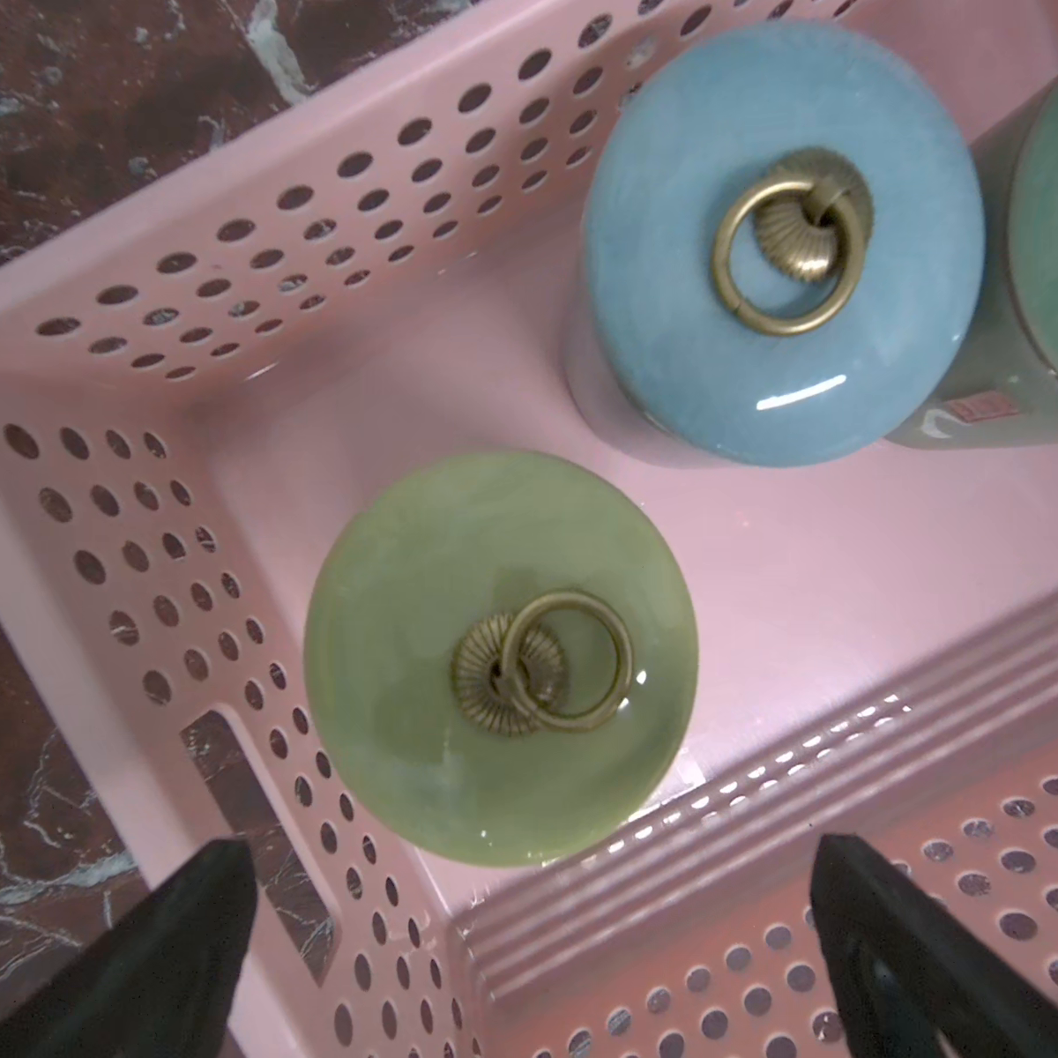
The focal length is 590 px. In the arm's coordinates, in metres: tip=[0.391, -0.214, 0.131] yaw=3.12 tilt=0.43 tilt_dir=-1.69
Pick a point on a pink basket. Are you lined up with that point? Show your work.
Pink basket: pixel (1041, 659)
Where the gripper would land: (528, 799)
Error right in the image: about 0.188 m
Error up in the image: about -0.001 m
Image right, in the arm's axes = (cos(yaw), sin(yaw)) = (cos(3.12), sin(3.12)) = (-1.000, 0.022)
Image up, in the arm's axes = (-sin(yaw), cos(yaw)) = (-0.022, -1.000)
Move = error right * image right + error up * image up = 0.188 * (-1.000, 0.022) + (-0.001) * (-0.022, -1.000) = (-0.188, 0.005) m
New position = tip + move = (0.391, -0.214) + (-0.188, 0.005) = (0.203, -0.209) m
Length of the move = sqrt((-0.188)^2 + 0.005^2) = 0.188 m
Lined up (within 0.02 m)? 0.188 >= 0.02, so no
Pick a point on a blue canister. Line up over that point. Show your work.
Blue canister: pixel (783, 204)
Where the gripper would land: (528, 799)
Error right in the image: about 0.045 m
Error up in the image: about 0.103 m
Image right, in the arm's axes = (cos(yaw), sin(yaw)) = (cos(3.12), sin(3.12)) = (-1.000, 0.022)
Image up, in the arm's axes = (-sin(yaw), cos(yaw)) = (-0.022, -1.000)
Move = error right * image right + error up * image up = 0.045 * (-1.000, 0.022) + 0.103 * (-0.022, -1.000) = (-0.047, -0.102) m
New position = tip + move = (0.391, -0.214) + (-0.047, -0.102) = (0.344, -0.316) m
Length of the move = sqrt((-0.047)^2 + (-0.102)^2) = 0.112 m
Lined up already (within 0.02 m)? 0.112 >= 0.02, so no
